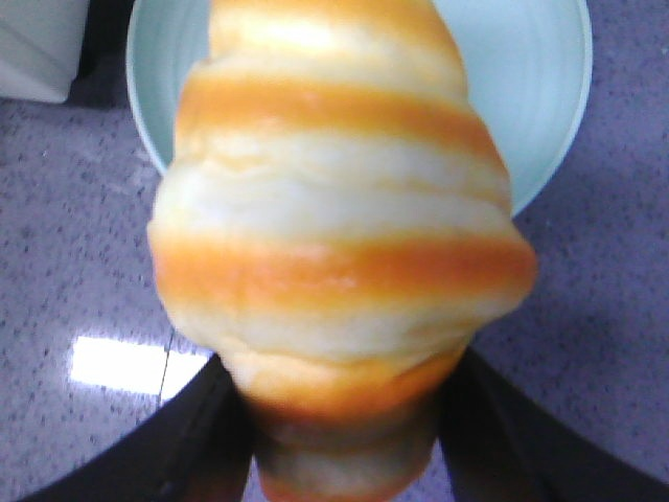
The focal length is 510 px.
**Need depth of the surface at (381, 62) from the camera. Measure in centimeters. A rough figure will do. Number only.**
10

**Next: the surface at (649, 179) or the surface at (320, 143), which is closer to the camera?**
surface at (320, 143)

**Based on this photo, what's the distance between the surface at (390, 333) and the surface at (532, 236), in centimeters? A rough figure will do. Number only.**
17

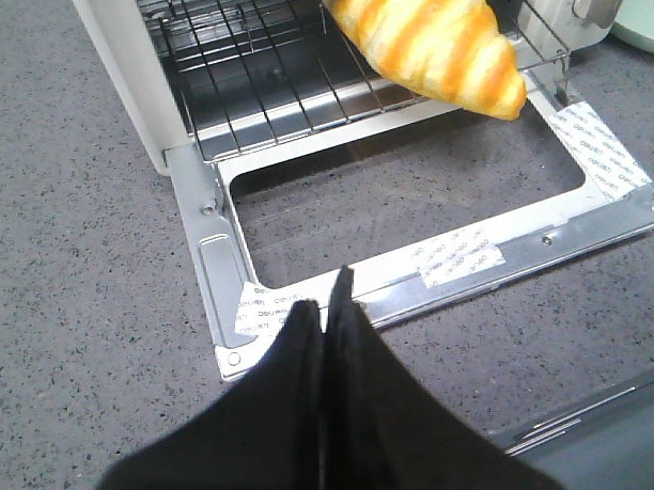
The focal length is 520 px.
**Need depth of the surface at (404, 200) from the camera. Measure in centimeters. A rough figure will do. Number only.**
37

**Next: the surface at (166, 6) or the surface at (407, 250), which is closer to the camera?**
surface at (407, 250)

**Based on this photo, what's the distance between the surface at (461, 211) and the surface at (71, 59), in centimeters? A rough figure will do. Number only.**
36

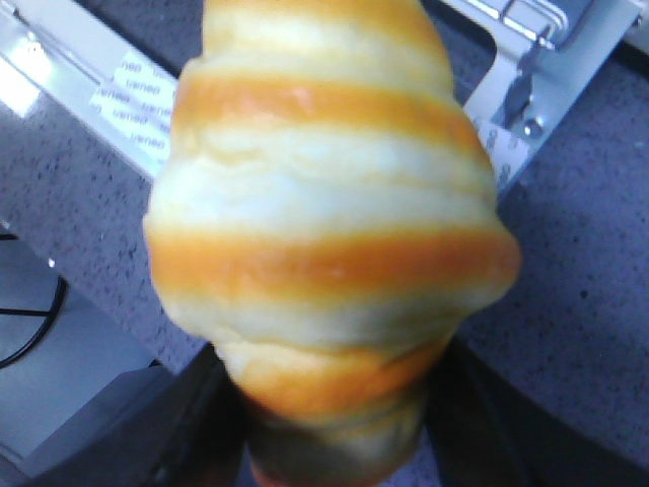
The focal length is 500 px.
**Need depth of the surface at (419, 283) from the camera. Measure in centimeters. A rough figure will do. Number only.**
9

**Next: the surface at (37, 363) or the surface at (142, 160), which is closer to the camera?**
surface at (142, 160)

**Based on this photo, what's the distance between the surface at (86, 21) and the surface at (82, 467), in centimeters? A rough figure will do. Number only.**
22

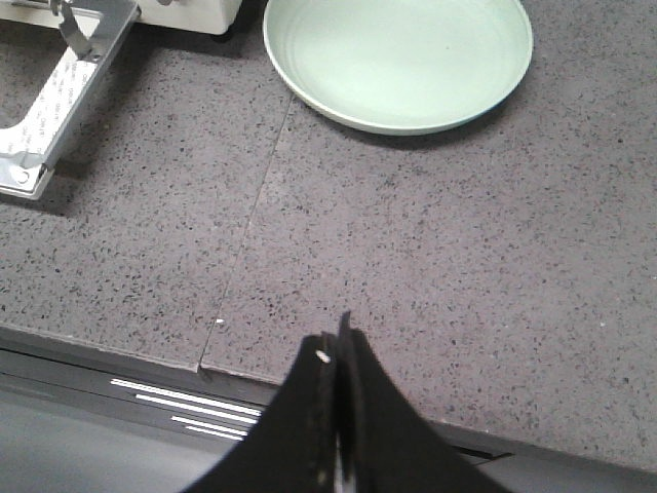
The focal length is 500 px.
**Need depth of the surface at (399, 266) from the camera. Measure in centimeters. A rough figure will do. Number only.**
31

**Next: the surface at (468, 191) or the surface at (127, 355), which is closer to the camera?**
surface at (127, 355)

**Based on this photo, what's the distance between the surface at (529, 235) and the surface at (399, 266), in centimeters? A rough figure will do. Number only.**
9

